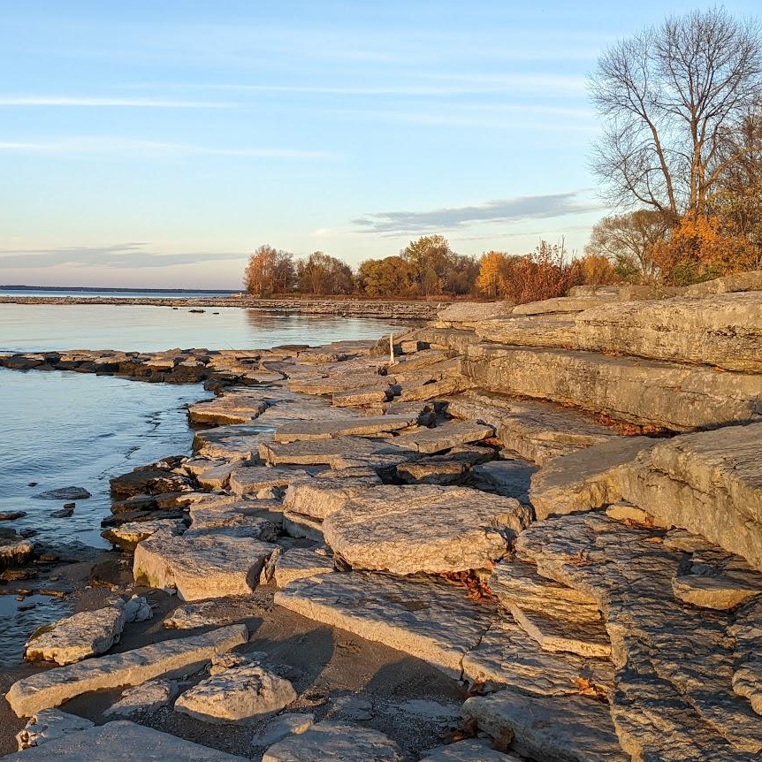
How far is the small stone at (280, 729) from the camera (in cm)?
363.7
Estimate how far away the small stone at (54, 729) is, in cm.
382.8
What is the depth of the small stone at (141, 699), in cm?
405.5
